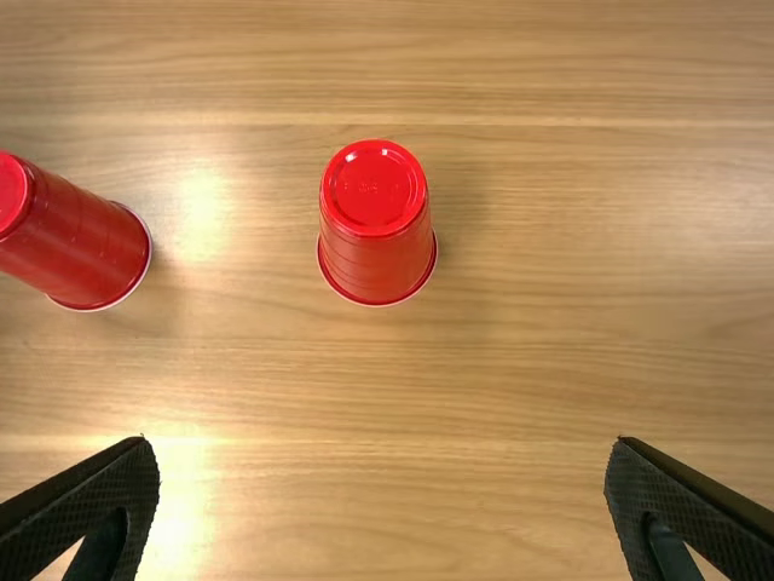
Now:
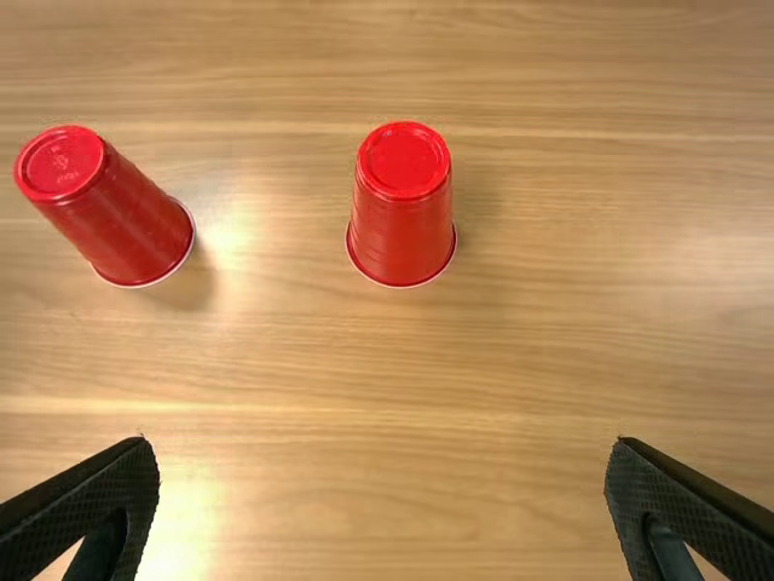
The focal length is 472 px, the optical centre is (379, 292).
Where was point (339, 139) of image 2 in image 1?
[308, 132]
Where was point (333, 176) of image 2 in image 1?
[301, 176]
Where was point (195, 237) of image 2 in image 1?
[152, 251]
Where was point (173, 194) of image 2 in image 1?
[123, 202]
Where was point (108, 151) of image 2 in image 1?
[33, 177]
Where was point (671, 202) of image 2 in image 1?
[671, 201]
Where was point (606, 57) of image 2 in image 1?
[607, 25]
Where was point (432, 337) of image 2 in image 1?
[411, 359]
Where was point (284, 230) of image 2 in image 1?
[250, 242]
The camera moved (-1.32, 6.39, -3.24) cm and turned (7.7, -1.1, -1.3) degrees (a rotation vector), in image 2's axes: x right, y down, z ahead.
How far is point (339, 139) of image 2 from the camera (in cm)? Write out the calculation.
Match in image 1: (308, 132)
Lens distortion: small
Without the rotation = (308, 132) rotated by (-7.7, 1.1, 1.3) degrees = (322, 199)
Shift in y = 199 - 139 = 60 px
Pixels from centre = 199 - 292 = -93 px
Depth = (focal length × move down - pixels from centre × move ahead) / shift = (472 × 6.39 - (-93) × (-3.24)) / 60 = (3016.08 - 301.32) / 60 = 2714.76 / 60 = 45.2 cm
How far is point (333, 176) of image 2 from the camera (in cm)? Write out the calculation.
Match in image 1: (301, 176)
Lens distortion: small
Without the rotation = (301, 176) rotated by (-7.7, 1.1, 1.3) degrees = (314, 240)
Shift in y = 240 - 176 = 64 px
Pixels from centre = 240 - 292 = -52 px
Depth = (focal length × move down - pixels from centre × move ahead) / shift = (472 × 6.39 - (-52) × (-3.24)) / 64 = (3016.08 - 168.48) / 64 = 2847.6 / 64 = 44.5 cm
